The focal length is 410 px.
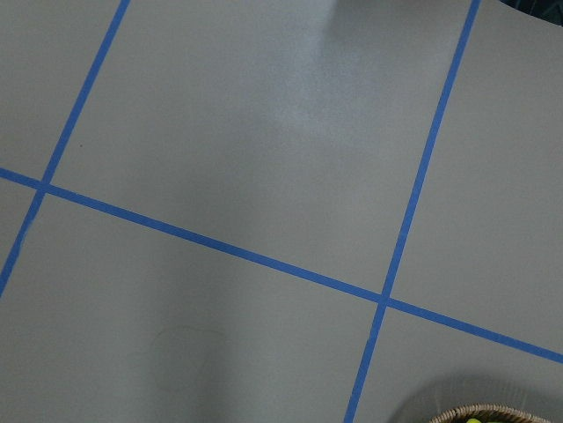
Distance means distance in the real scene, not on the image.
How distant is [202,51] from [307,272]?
0.28 metres

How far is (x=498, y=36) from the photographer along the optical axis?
1.657ft

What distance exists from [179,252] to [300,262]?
0.14 metres

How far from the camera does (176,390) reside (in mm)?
431

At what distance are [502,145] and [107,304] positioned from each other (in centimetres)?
49.1

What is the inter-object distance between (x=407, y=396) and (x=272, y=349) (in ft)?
0.52

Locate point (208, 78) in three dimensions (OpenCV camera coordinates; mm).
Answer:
(-86, -153, 474)

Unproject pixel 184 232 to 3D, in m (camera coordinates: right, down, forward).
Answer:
(-0.108, 0.025, 0.451)

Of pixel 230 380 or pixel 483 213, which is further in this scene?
pixel 483 213

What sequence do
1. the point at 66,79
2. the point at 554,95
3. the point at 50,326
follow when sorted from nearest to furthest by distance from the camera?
the point at 50,326, the point at 66,79, the point at 554,95

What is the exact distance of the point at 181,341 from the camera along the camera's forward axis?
1.436 ft

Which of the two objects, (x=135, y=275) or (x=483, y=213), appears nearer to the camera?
(x=135, y=275)

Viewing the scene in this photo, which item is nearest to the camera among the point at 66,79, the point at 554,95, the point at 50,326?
the point at 50,326

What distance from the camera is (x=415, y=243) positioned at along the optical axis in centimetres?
46.8

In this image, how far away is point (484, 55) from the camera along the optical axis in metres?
0.50

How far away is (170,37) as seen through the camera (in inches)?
18.78

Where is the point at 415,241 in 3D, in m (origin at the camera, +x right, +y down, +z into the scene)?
(0.154, 0.036, 0.468)

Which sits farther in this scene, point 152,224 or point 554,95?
point 554,95

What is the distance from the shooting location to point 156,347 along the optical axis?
17.13 inches

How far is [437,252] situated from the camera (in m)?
0.47

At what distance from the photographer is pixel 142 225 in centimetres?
44.9

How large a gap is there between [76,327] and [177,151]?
0.22 m

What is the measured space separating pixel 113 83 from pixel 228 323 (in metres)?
0.30
